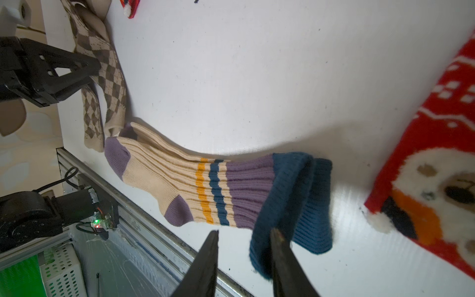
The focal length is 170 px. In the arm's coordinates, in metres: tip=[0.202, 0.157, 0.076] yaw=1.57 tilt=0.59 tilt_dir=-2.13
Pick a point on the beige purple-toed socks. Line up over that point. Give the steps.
Beige purple-toed socks: at (167, 177)
Where the gripper would land: (276, 193)
Offset right in the image ~ -0.148 m
Offset up in the image ~ -0.009 m, after correcting for the viewing angle (in raw pixels, the point is above the landing spot)
Image right, in the arm's axes = (cos(yaw), sin(yaw)) = (cos(1.57), sin(1.57)) = (0.001, 1.000)
Image up, in the arm's axes = (-sin(yaw), cos(yaw)) = (-1.000, 0.001)
Move = offset right * image right + offset up * image up = -0.148 * (0.001, 1.000) + (-0.009) * (-1.000, 0.001) = (0.009, -0.148) m
Goal = tip + move = (0.202, 0.157) + (0.009, -0.148) = (0.211, 0.009) m
Distance to move = sqrt(0.009**2 + (-0.148)**2) = 0.148 m
Lined up already (within 0.02 m)? 0.148 >= 0.02, so no
